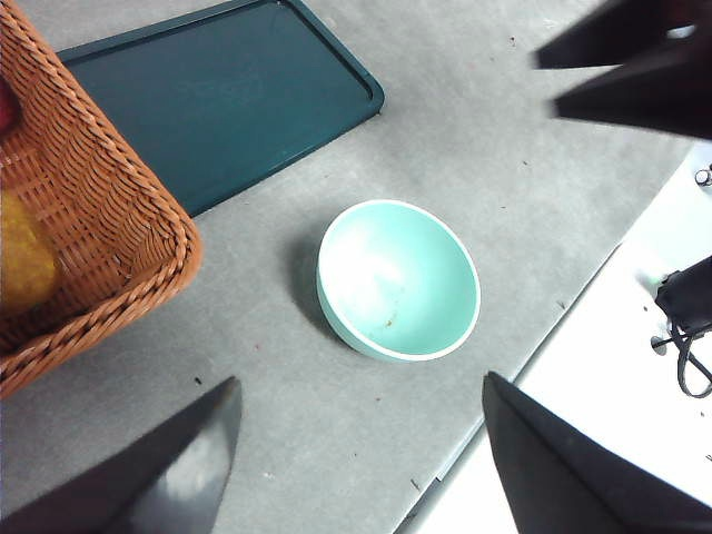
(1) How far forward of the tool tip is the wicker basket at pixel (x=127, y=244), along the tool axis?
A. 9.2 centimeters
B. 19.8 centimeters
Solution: B. 19.8 centimeters
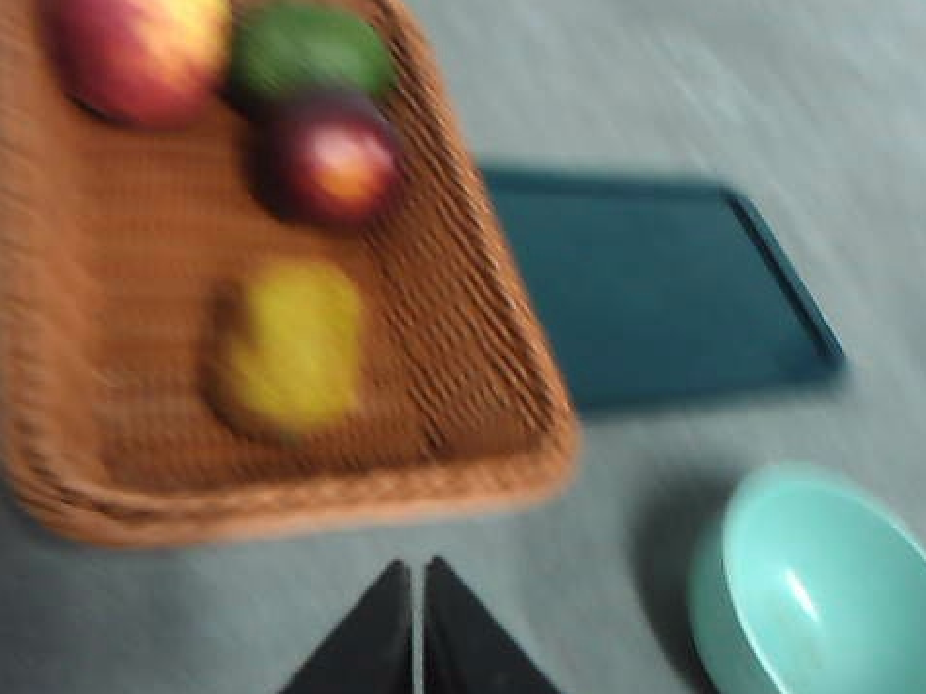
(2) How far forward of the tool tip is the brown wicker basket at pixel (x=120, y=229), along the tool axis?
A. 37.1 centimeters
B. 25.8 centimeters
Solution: B. 25.8 centimeters
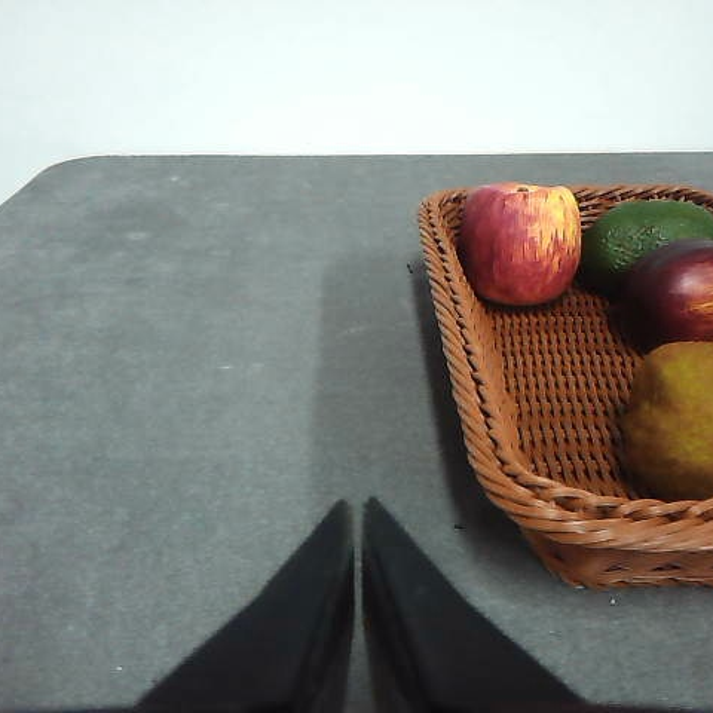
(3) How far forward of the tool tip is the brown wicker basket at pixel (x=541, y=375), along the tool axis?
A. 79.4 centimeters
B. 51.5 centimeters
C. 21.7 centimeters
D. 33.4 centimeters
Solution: C. 21.7 centimeters
